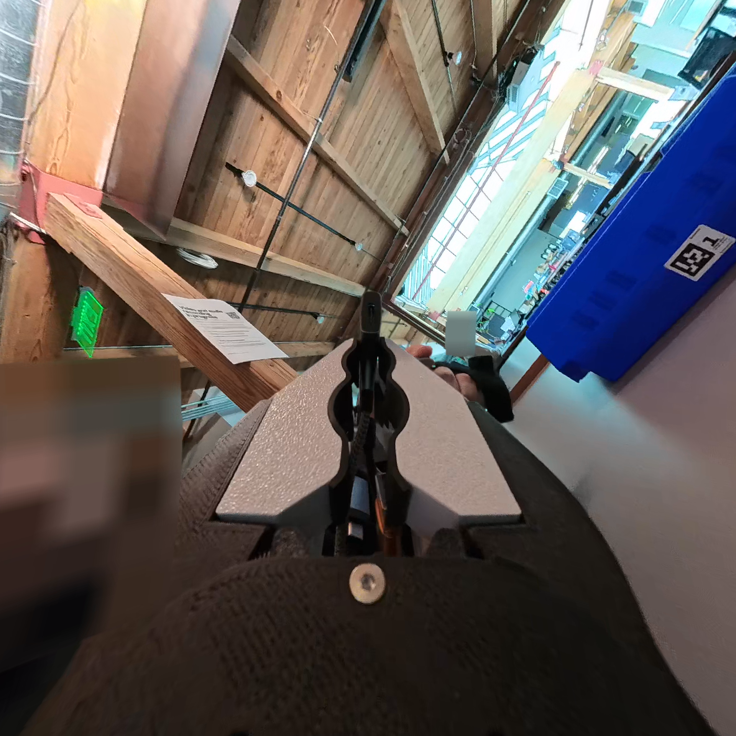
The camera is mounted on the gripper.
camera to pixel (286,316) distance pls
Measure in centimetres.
451.3 cm
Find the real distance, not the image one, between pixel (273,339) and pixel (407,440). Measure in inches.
186.9 in
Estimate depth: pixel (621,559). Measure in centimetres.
17.0 cm
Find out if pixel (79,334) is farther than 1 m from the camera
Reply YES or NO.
YES
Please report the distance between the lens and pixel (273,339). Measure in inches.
180.8 in
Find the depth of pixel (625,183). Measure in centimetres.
339.4 cm
